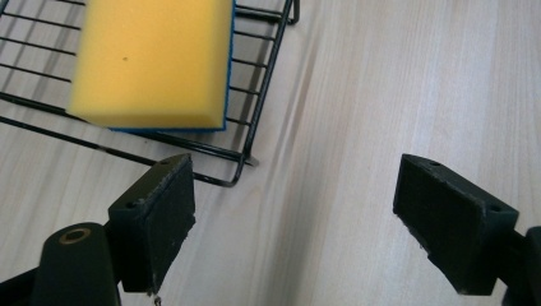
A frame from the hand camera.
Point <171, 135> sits 19.2 cm from the camera.
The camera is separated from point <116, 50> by 12.9 cm.
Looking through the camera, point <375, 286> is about 16.2 cm away.
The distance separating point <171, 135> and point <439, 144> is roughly 17.6 cm.
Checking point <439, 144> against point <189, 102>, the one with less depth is point <189, 102>.
